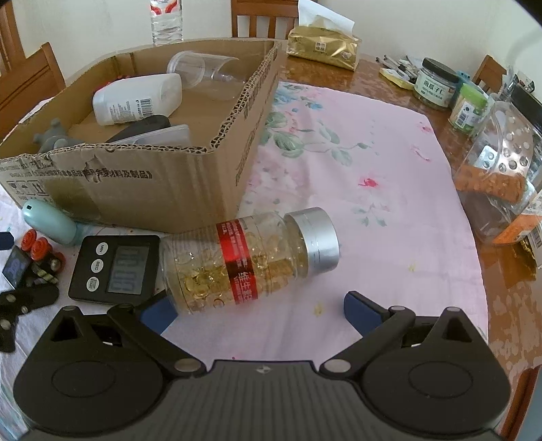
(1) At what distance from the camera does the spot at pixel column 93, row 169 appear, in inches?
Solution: 4.6 inches
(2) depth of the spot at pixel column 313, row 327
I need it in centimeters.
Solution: 13.9 centimeters
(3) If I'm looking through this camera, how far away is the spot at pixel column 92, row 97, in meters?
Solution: 0.254 meters
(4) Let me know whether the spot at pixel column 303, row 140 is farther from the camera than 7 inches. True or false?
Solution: true
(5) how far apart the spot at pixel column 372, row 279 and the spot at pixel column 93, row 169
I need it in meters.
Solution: 0.188 meters
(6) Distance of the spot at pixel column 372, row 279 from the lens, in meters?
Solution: 0.159 meters
